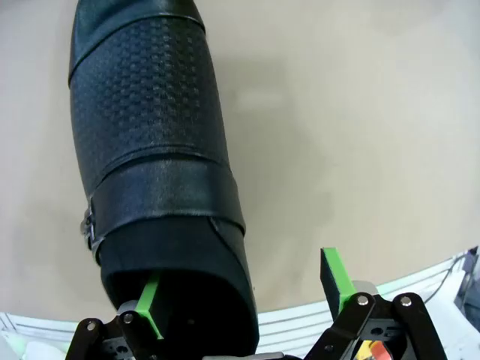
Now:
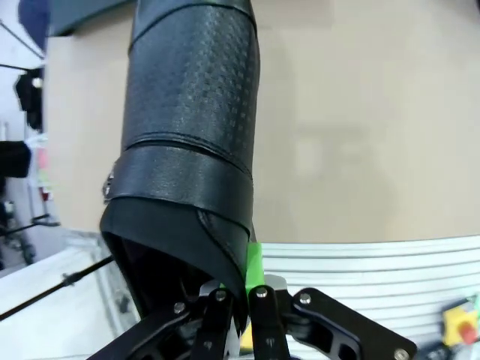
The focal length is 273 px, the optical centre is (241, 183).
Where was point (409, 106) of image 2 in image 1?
[290, 104]
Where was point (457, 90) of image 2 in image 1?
[387, 72]
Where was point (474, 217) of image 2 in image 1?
[394, 260]
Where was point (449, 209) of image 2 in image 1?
[356, 259]
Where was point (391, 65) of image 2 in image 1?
[257, 25]
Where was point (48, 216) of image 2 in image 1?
out of view
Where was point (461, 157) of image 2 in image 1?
[383, 183]
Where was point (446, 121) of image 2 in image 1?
[362, 128]
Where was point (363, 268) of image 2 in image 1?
hidden
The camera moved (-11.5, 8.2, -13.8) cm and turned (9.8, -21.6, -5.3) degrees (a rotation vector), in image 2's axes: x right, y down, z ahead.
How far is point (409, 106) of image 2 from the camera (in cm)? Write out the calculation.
Same point in image 1: (290, 104)
Lens distortion: too large to triangulate
Depth: about 29.6 cm
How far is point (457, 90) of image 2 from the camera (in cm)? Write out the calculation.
Same point in image 1: (387, 72)
Lens distortion: too large to triangulate
Depth: about 27.3 cm
